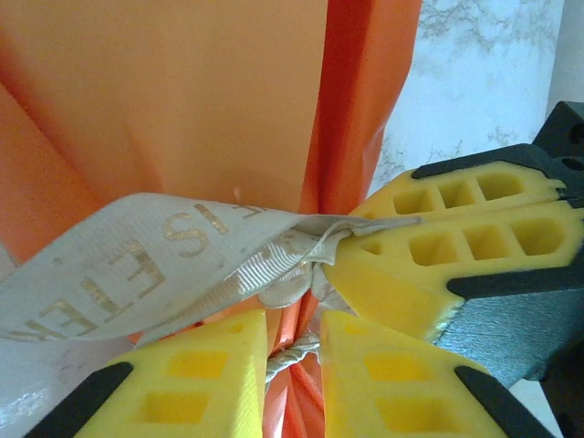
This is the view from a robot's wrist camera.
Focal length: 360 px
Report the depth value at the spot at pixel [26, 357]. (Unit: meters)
Around 0.12 m.

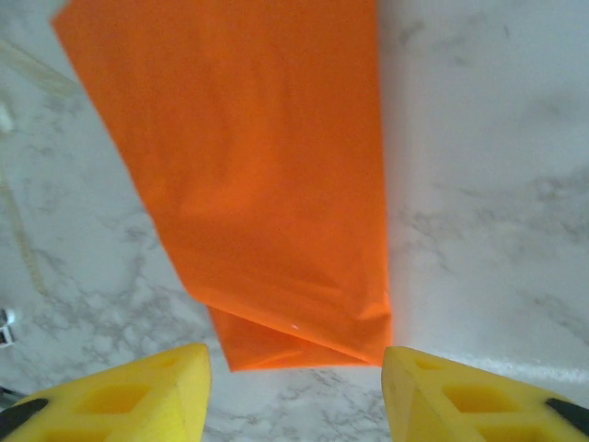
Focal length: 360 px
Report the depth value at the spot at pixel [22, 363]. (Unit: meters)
Around 0.52 m.

